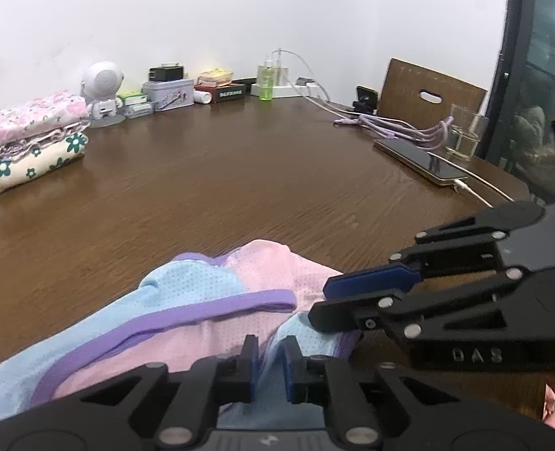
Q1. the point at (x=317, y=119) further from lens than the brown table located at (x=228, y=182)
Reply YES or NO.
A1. YES

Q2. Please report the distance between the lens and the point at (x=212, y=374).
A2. 8.4 cm

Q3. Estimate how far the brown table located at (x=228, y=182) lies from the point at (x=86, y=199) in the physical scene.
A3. 16.0 cm

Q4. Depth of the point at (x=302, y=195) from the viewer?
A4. 33.4 cm

